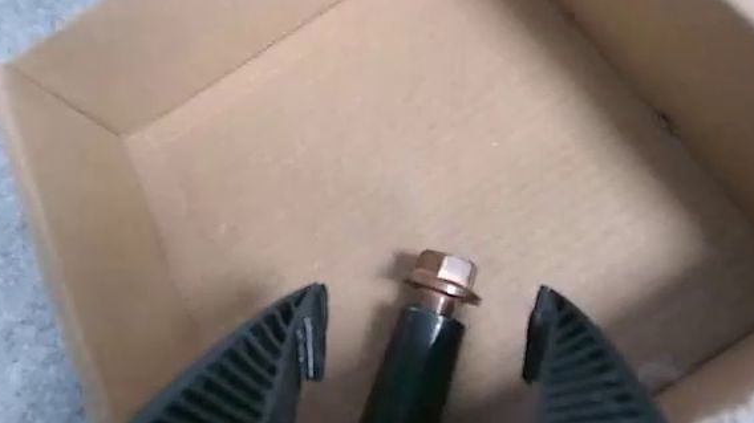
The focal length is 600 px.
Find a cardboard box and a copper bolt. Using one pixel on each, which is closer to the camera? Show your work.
Cardboard box: pixel (493, 68), depth ≈ 18.5 cm
Copper bolt: pixel (444, 277), depth ≈ 14.9 cm
Comparison: 14.9 < 18.5
Closer to the camera: copper bolt
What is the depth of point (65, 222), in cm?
14.5
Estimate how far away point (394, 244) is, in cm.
17.3
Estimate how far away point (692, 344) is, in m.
0.147
